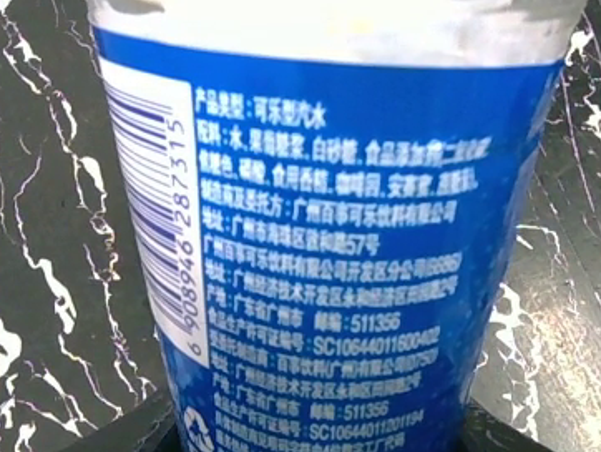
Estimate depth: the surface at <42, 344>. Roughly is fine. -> approximately 425 millimetres
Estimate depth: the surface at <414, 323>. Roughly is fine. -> approximately 69 millimetres
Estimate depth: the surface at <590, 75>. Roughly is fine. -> approximately 366 millimetres
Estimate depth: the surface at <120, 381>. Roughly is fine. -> approximately 408 millimetres
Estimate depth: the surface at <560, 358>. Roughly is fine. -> approximately 349 millimetres
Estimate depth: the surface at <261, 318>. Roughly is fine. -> approximately 69 millimetres
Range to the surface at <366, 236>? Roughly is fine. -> approximately 63 millimetres
